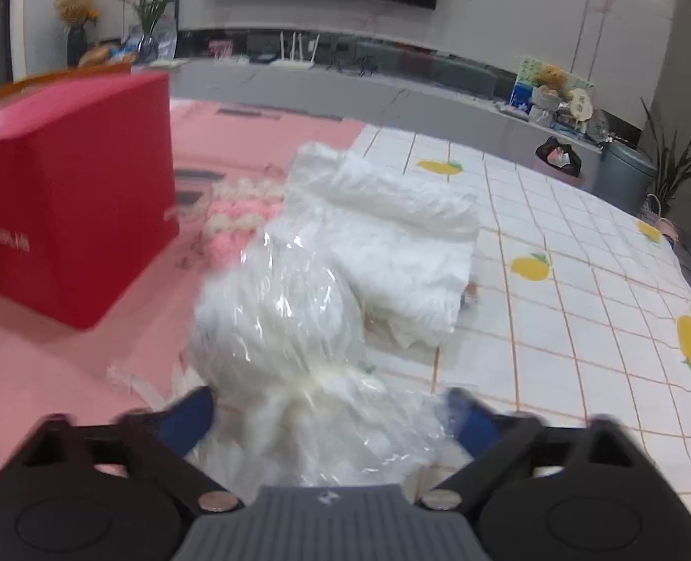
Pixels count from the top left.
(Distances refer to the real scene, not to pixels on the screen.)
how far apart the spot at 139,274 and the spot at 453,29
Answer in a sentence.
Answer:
The spot at 139,274 and the spot at 453,29 sit about 70.9 inches from each other.
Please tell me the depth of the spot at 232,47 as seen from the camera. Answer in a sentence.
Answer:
Along the camera's viewing axis, the spot at 232,47 is 67.4 inches out.
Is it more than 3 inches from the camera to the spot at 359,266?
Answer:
Yes
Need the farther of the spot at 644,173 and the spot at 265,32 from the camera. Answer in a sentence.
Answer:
From the camera's viewpoint, the farther of the spot at 644,173 and the spot at 265,32 is the spot at 265,32.
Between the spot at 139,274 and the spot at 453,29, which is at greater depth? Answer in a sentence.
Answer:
When the spot at 139,274 and the spot at 453,29 are compared by camera distance, the farther is the spot at 453,29.
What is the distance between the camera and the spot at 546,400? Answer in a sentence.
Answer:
The range from the camera to the spot at 546,400 is 6.9 inches.
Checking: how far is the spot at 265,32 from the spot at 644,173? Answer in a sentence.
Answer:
In the real scene, the spot at 265,32 and the spot at 644,173 are separated by 73.4 inches, point to point.
